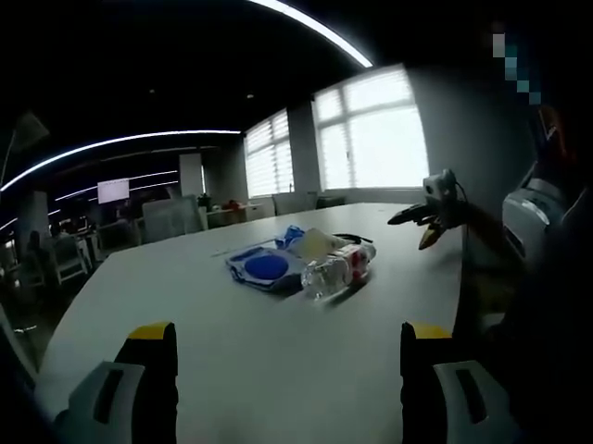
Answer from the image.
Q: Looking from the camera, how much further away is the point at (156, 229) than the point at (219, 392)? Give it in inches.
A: 40.4
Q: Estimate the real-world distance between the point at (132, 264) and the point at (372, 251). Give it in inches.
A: 28.5
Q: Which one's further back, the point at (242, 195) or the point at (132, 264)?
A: point at (242, 195)
